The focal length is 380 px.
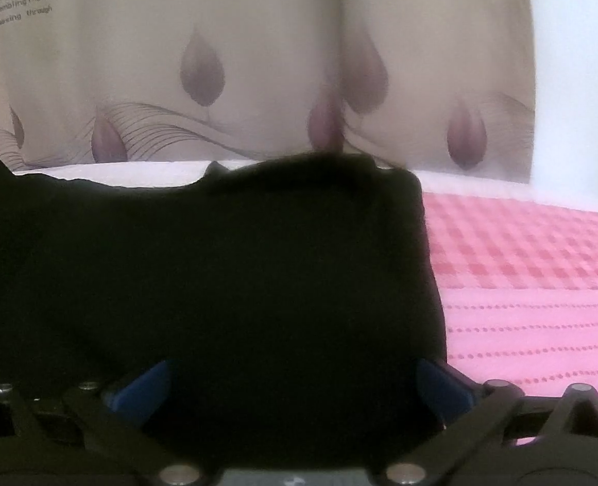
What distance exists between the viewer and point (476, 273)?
0.797ft

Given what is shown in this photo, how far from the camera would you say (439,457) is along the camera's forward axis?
2.26 inches

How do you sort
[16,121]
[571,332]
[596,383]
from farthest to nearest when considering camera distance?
1. [16,121]
2. [571,332]
3. [596,383]

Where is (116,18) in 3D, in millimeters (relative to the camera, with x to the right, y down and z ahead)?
(-212, -269, 361)

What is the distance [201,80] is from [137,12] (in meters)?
0.120

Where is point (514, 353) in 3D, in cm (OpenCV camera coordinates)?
(11.6, 5.7, 17.6)

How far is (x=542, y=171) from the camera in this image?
16.89 inches

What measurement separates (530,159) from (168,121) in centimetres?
44.9

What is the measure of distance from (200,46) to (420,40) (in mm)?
238

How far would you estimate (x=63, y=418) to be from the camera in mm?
69

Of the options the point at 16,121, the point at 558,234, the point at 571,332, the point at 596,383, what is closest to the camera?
the point at 596,383

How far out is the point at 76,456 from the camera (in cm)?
5.2

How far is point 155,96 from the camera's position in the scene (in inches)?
16.12

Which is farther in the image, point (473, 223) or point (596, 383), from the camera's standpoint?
point (473, 223)

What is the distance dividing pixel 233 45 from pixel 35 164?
12.31 inches

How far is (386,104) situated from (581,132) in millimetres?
282

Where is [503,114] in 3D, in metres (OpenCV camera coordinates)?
(0.242, -0.156, 0.395)

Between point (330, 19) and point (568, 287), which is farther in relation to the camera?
point (330, 19)

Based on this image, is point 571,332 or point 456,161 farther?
point 456,161

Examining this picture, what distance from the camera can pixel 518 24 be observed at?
0.335 m

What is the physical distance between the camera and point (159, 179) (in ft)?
1.233

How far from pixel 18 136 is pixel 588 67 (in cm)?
75.9

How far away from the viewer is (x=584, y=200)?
0.404 m
